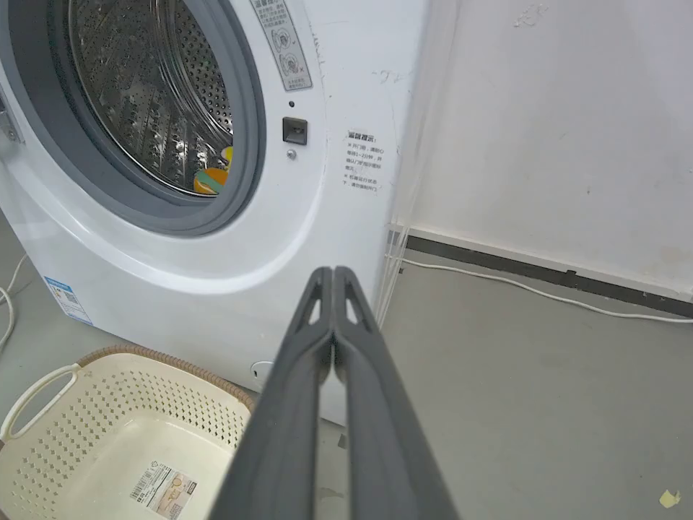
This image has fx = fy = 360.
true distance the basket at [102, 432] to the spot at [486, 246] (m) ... 0.871
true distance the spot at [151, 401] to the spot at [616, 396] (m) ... 0.842
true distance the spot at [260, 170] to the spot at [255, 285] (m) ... 0.141
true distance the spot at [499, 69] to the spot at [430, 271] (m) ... 0.464
